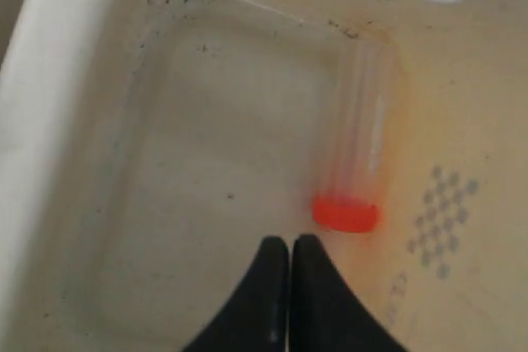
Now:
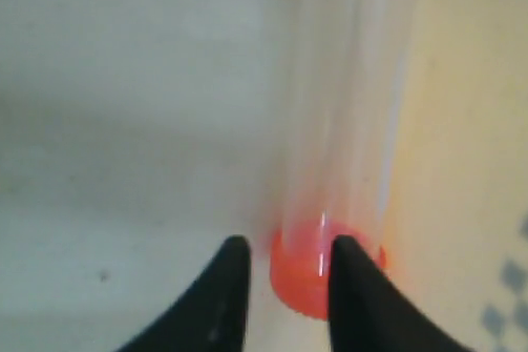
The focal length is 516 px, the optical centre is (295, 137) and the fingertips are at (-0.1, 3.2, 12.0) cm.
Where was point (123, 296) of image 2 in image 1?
[238, 210]
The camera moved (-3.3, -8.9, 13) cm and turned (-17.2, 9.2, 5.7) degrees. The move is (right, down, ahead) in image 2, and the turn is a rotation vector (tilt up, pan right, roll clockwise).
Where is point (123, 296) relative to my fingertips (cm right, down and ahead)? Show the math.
In image 1: (238, 210)
Lens distortion: small
Without the rotation = (238, 210) rotated by (17.2, -9.2, -5.7) degrees = (151, 63)
Parallax in y = 63 - 296 = -233 px
Pixels from centre = 63 - 137 = -74 px
Depth = (focal length × move down - pixels from centre × move ahead) / parallax = (516 × (-8.9) - (-74) × 13) / (-233) = (-4592.4 - (-962)) / (-233) = -3630.4 / (-233) = 15.6 cm
Right of the camera = (x - centre x) × depth / focal length = (123 - 295) × 15.6 / 516 = -5.2 cm
Down from the camera = (y - centre y) × depth / focal length = (296 - 137) × 15.6 / 516 = 4.8 cm
From the fingertips = (right, down, depth) - fingertips = (-5.2, 4.8, 15.6) - (-0.1, 3.2, 12.0) = (-5.1, 1.6, 3.6) cm
Between the fingers? no
